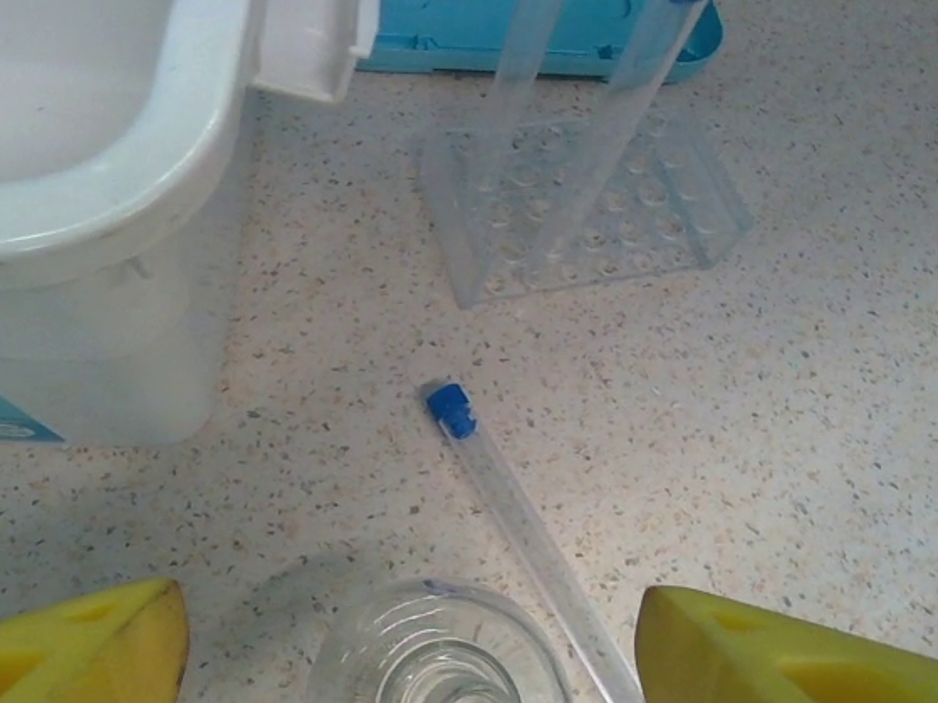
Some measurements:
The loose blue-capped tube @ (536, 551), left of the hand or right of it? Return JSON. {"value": "right"}
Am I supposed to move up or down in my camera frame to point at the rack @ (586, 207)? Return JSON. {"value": "up"}
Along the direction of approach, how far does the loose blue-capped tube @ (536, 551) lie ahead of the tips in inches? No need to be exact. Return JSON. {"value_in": 5}
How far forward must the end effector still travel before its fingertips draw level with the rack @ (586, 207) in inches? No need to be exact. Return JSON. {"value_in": 8}
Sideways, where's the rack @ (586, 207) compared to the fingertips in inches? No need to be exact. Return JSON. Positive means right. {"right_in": 3}
